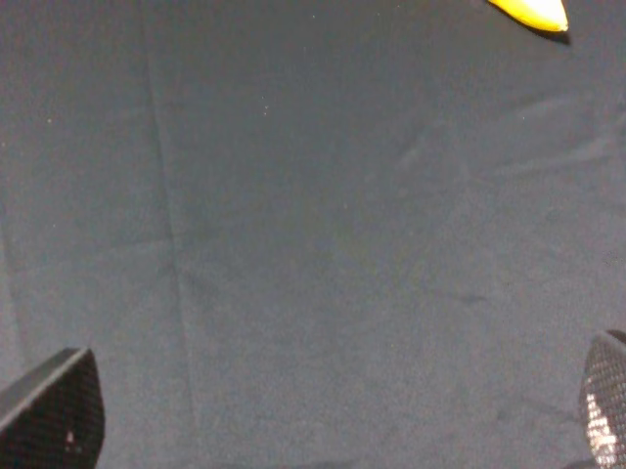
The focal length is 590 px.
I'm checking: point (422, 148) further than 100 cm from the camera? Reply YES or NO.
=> NO
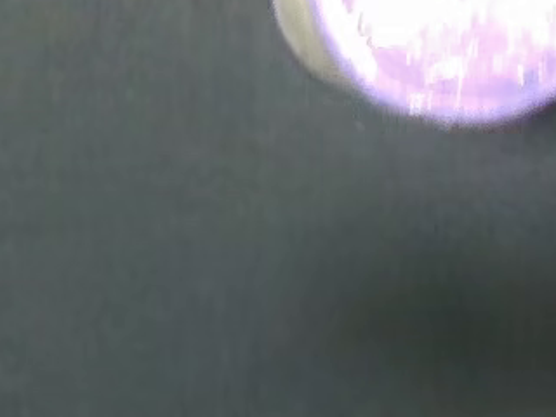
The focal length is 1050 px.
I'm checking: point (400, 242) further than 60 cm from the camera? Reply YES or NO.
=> NO
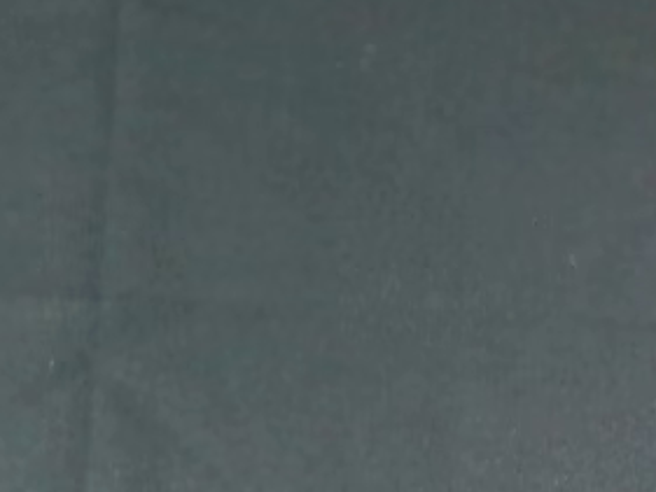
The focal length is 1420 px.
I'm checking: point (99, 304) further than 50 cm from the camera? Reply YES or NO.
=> NO
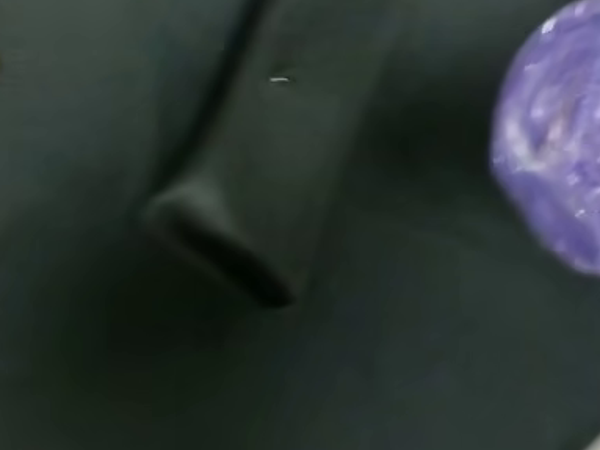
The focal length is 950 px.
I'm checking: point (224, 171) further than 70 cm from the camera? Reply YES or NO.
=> NO
